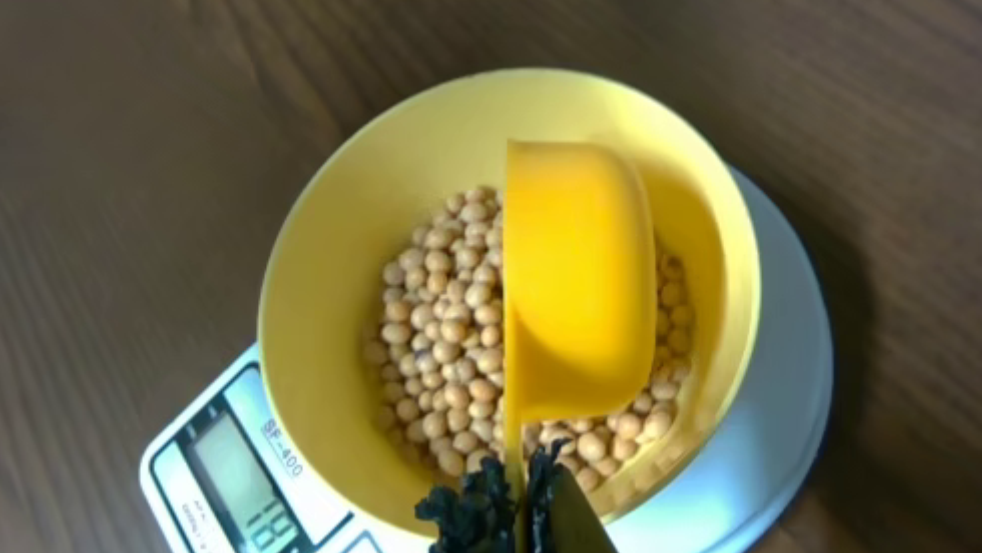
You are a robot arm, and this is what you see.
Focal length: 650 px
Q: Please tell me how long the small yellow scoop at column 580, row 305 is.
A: The estimate for the length of the small yellow scoop at column 580, row 305 is 53 mm.
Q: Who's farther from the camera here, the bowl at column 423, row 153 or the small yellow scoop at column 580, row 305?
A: Of the bowl at column 423, row 153 and the small yellow scoop at column 580, row 305, the more remote from the camera is the bowl.
